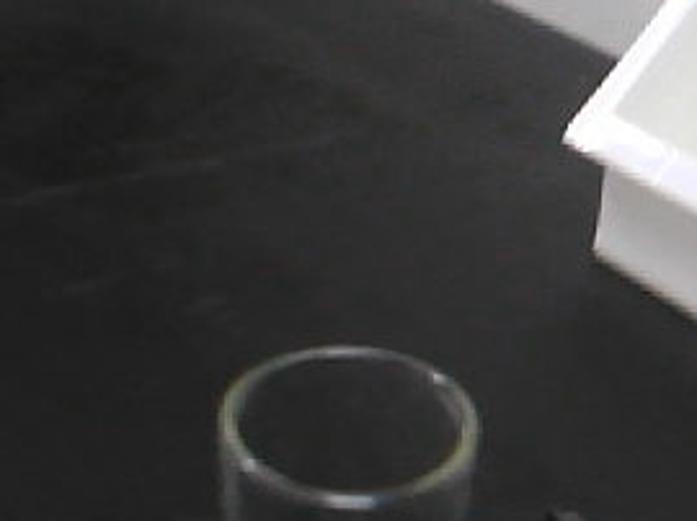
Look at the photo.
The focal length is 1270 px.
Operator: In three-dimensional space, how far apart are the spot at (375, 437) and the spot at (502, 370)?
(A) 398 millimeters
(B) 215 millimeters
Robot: A
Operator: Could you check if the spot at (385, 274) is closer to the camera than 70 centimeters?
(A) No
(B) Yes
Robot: B
